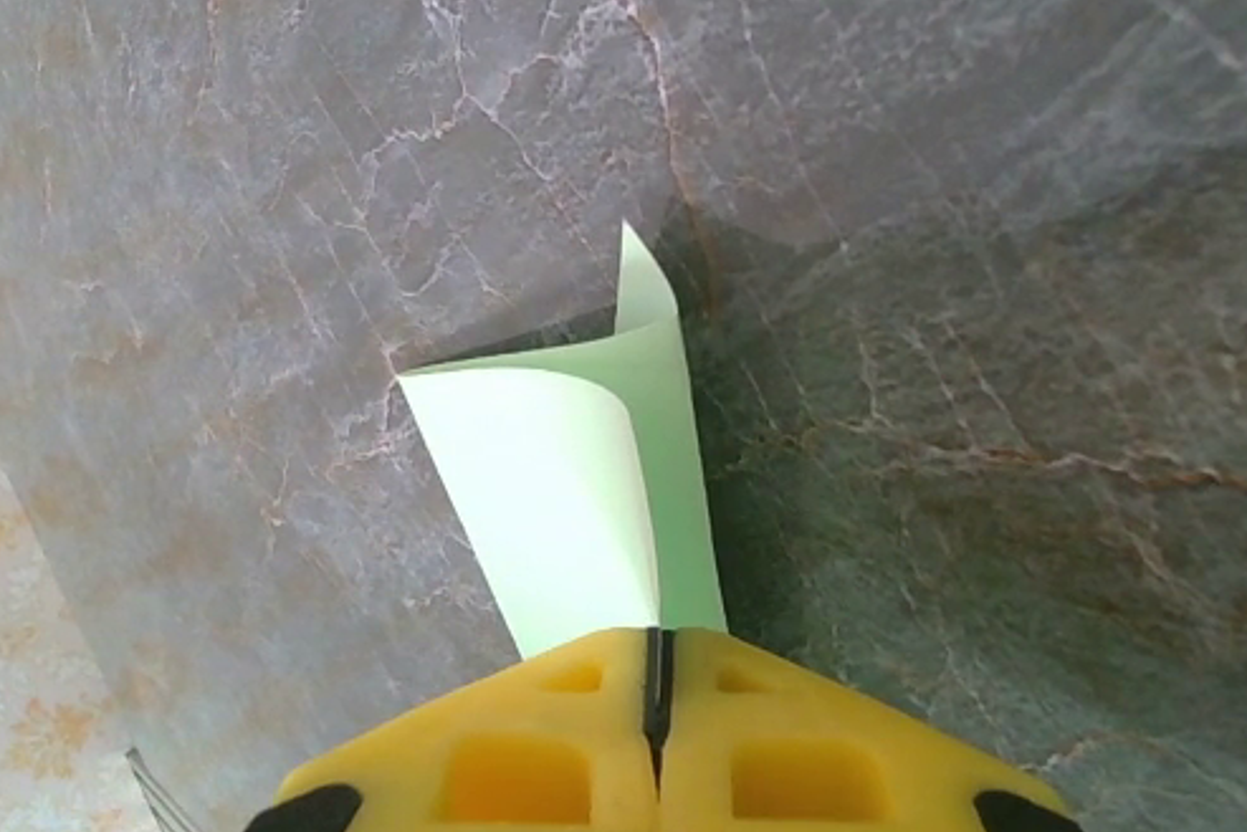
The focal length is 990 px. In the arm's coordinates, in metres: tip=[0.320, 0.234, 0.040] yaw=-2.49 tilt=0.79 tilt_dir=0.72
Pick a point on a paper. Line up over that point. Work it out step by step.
Paper: pixel (570, 491)
Spot straight below the gripper: (818, 558)
Error right in the picture: about -0.036 m
Error up in the picture: about -0.010 m, ignoring height (the point only appears above the landing spot because of the viewpoint)
Picture right, in the arm's axes = (cos(yaw), sin(yaw)) = (cos(-2.49), sin(-2.49)) = (-0.795, -0.606)
Picture up, in the arm's axes = (-sin(yaw), cos(yaw)) = (0.606, -0.795)
Move = error right * picture right + error up * picture up = -0.036 * (-0.795, -0.606) + (-0.010) * (0.606, -0.795) = (0.023, 0.030) m
New position = tip + move = (0.320, 0.234) + (0.023, 0.030) = (0.343, 0.264) m
Length of the move = sqrt(0.023^2 + 0.030^2) = 0.038 m
Lined up before the move (within 0.02 m)? 0.038 >= 0.02, so no
